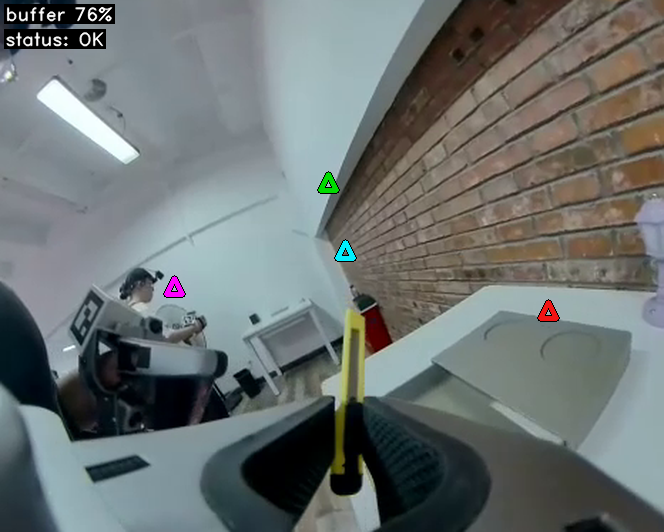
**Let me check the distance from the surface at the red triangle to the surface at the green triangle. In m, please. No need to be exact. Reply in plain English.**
roughly 1.2 m

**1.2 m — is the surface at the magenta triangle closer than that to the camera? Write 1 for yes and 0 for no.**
0

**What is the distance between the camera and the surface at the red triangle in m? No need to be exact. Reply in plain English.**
0.3 m from the camera.

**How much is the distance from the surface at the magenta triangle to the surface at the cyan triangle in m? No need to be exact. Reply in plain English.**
Close to 2.0 m.

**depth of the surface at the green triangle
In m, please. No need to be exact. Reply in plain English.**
1.2 m from the camera.

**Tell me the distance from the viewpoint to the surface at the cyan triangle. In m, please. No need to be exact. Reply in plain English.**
The depth is 2.1 m.

